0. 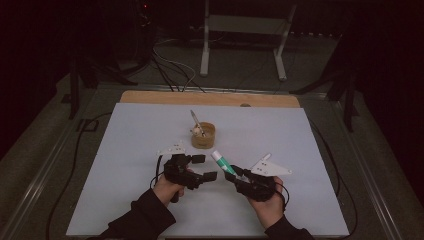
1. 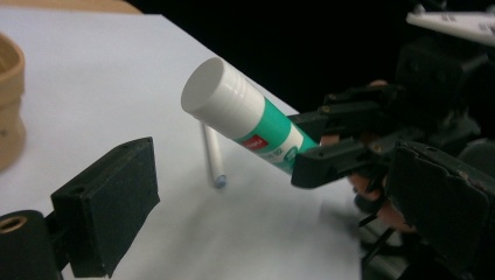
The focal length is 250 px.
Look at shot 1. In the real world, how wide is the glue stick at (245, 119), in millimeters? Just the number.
23
